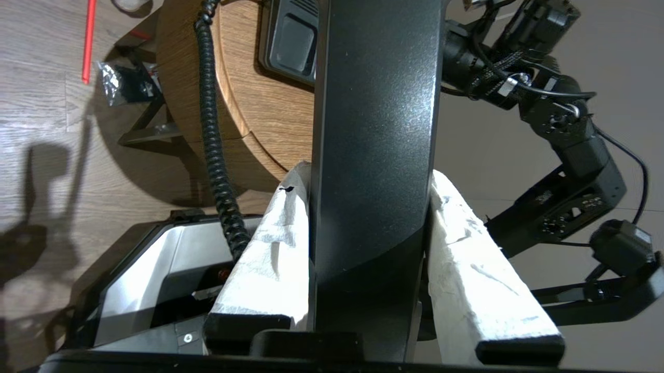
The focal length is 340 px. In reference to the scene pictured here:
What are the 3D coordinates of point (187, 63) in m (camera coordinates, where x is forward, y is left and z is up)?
(0.377, 0.172, 0.146)

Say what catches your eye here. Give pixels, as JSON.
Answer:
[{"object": "handset", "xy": [376, 130]}]

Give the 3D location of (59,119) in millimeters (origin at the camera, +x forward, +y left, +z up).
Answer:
(731, 619, 161)

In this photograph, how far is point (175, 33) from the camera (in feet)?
1.238

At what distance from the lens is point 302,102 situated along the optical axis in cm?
44.1

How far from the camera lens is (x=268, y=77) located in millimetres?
398

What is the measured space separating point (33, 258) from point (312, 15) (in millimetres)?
772

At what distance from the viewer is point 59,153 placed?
0.731 meters

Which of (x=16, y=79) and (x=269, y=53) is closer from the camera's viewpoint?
(x=269, y=53)

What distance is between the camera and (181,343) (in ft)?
1.585

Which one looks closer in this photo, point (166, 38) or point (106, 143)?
point (166, 38)

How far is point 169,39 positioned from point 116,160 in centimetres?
54.5

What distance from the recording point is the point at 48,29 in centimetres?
69.9

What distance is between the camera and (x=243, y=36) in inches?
15.02

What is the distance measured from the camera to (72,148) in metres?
0.747

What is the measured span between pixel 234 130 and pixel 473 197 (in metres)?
0.819

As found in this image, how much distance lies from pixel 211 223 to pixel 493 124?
79.8cm
